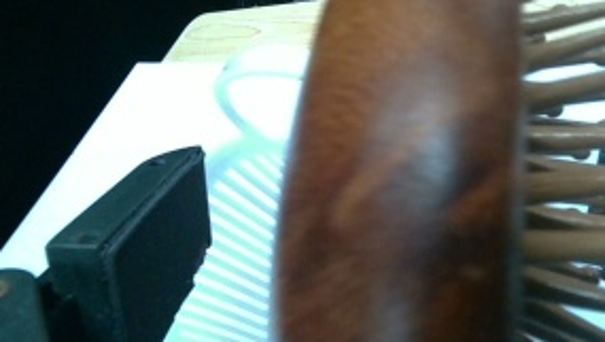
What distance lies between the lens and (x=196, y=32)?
56.4 centimetres

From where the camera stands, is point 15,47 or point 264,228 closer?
point 264,228

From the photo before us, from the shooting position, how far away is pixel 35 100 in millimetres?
1085

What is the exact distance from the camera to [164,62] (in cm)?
55.9

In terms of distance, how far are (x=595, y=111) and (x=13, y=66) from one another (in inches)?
44.49

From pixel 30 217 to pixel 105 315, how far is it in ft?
1.566

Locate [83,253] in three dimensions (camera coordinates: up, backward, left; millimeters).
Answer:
(-11, -67, 29)

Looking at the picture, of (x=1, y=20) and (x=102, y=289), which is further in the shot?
(x=1, y=20)

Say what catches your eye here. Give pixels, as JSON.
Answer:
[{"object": "hairbrush", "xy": [404, 173]}]

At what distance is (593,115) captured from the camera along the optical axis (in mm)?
219

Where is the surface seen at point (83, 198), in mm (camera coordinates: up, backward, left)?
(-25, -449, 198)

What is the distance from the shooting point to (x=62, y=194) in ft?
1.563

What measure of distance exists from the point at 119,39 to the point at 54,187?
0.783m

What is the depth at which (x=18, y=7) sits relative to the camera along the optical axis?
1010 mm

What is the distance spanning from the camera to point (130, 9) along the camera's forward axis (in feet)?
3.826

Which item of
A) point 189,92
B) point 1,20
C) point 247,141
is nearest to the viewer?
point 247,141

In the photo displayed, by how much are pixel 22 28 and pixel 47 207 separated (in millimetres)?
730

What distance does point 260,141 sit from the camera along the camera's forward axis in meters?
0.203
